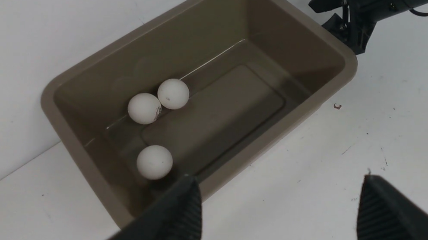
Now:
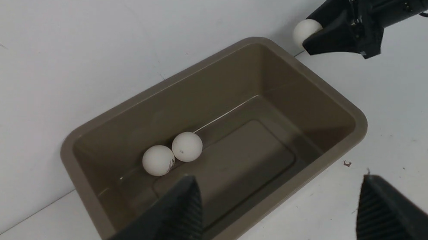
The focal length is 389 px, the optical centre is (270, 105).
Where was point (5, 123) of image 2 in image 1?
out of view
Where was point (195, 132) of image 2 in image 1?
[181, 78]
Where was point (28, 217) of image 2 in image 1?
[16, 170]
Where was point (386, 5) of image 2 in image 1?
moved
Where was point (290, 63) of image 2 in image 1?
[279, 4]
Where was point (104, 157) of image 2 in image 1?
[88, 107]
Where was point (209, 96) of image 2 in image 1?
[193, 41]
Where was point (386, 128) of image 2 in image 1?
[377, 68]
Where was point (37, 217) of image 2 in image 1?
[26, 169]
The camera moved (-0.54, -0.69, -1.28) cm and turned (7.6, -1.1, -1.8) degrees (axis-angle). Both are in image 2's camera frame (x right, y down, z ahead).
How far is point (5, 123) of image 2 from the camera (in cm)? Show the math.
Match in image 1: out of view, so can't triangulate
Depth by eye ≈ 39.9 cm
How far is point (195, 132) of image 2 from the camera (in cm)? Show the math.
Match in image 1: (181, 78)
Lens distortion: small
Corrected for the turn = (181, 78) rotated by (-7.6, 1.1, 1.8) degrees = (189, 127)
Disparity in x = 189 − 195 = -6 px, too small to triangulate
Depth by eye ≈ 56.0 cm
